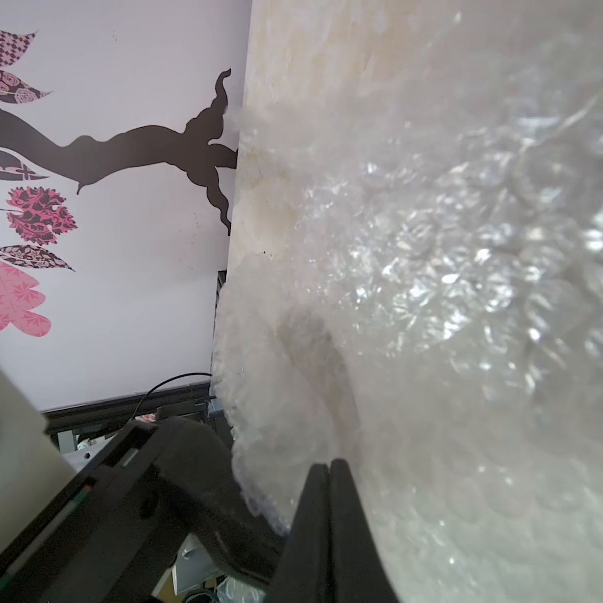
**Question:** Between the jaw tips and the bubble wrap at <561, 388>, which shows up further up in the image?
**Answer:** The bubble wrap at <561, 388>.

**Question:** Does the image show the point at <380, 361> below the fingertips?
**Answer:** No.

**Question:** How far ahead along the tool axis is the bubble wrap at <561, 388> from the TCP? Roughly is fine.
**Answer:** Approximately 0.04 meters.

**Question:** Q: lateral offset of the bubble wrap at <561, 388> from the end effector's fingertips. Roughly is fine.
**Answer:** 0.09 meters right.

